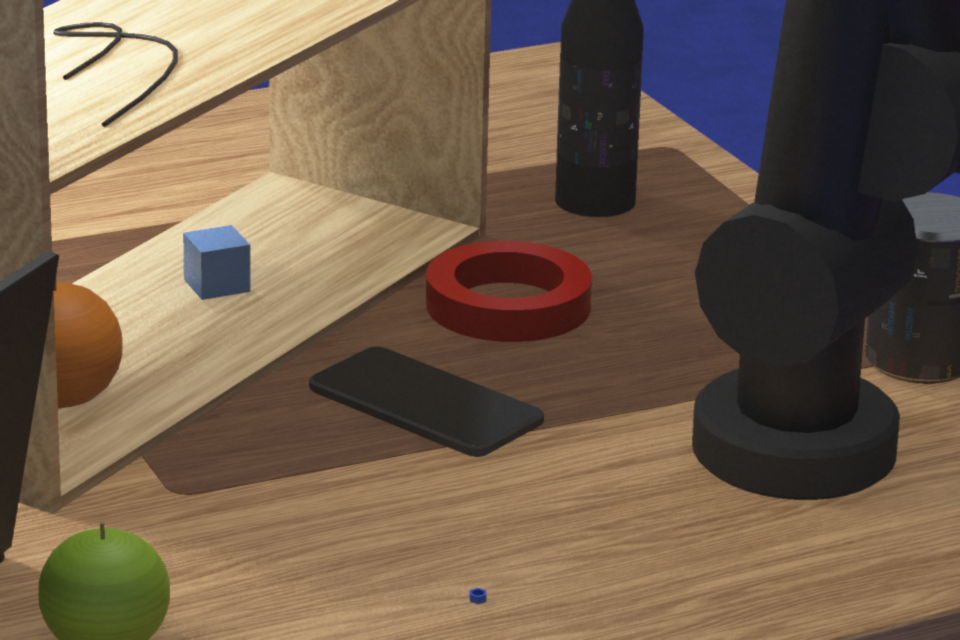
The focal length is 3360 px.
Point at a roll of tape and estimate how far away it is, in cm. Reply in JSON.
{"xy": [508, 312], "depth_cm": 226.3}
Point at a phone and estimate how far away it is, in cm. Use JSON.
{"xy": [427, 401], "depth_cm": 217.1}
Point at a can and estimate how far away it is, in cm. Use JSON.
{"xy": [925, 303], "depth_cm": 219.9}
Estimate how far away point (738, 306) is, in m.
2.052
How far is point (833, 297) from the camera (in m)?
2.011
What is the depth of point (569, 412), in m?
2.180
